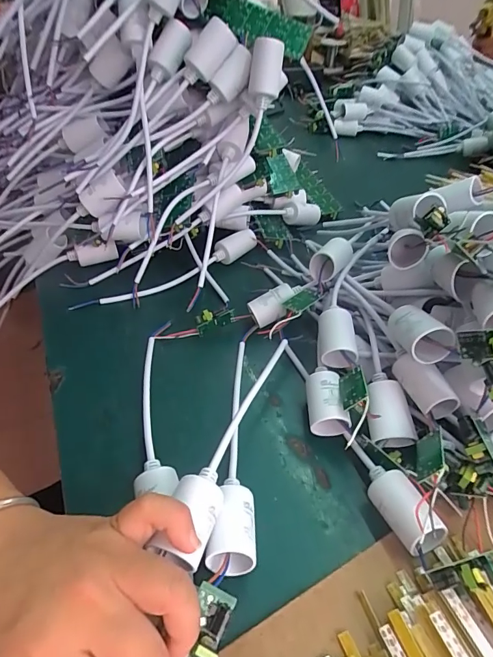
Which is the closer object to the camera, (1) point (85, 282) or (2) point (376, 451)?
(2) point (376, 451)

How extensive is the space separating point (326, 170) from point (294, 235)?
1.195 feet

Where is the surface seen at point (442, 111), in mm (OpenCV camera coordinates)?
(351, -388, 741)

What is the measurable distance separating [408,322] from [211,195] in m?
0.235

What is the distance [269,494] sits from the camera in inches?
11.06

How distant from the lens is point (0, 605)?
174 mm

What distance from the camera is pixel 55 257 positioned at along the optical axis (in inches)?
17.74

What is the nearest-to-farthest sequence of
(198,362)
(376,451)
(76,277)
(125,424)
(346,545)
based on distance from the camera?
(346,545)
(376,451)
(125,424)
(198,362)
(76,277)

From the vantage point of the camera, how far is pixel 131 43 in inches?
14.81

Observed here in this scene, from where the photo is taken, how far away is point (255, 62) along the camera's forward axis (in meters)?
0.353

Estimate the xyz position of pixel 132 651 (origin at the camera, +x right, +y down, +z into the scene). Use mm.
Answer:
(-48, 137, 175)

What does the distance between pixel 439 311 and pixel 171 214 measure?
262 mm

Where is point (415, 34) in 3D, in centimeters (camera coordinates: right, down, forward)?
(28.9, -50.2, 70.8)

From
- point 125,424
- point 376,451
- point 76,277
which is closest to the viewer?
point 376,451

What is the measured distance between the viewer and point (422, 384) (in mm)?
277

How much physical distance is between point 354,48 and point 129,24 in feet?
3.132

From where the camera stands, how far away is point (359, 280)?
38.0 centimetres

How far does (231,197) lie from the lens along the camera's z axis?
0.464m

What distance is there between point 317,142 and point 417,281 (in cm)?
55.0

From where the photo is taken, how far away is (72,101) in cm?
45.3

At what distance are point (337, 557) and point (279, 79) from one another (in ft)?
1.252

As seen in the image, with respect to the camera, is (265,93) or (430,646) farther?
(265,93)

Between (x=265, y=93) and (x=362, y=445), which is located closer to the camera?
(x=362, y=445)
